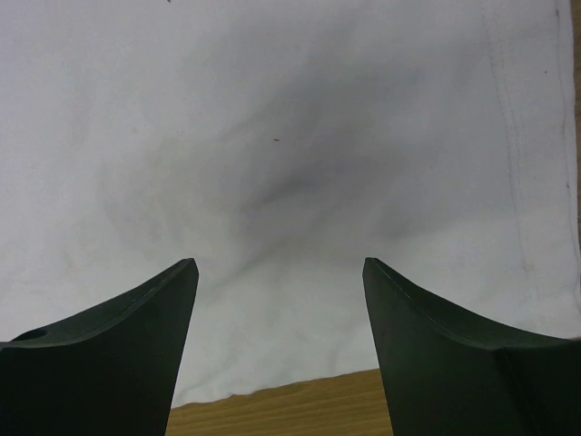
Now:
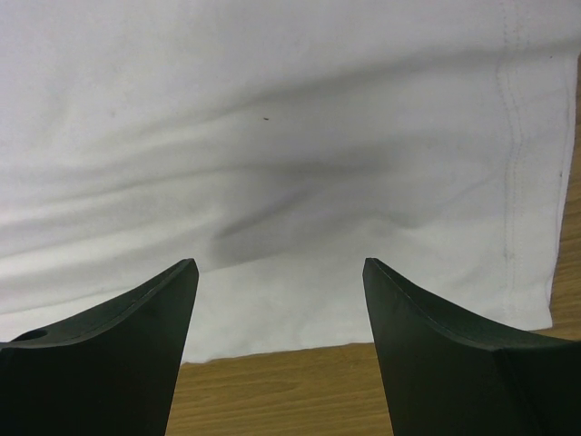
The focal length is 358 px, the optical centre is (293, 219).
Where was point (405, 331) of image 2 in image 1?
on the gripper
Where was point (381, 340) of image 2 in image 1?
on the gripper
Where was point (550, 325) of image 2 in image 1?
out of view
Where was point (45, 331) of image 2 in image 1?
on the gripper
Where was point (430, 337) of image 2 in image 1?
on the gripper
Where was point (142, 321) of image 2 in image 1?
on the gripper
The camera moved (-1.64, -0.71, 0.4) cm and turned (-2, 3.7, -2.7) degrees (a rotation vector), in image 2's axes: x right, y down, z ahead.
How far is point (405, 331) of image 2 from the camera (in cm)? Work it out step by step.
Same point in image 1: it moves with the camera, so can't triangulate
Estimated depth ≈ 9.6 cm
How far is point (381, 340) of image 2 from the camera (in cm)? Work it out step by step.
Same point in image 1: it moves with the camera, so can't triangulate
Estimated depth ≈ 12.2 cm
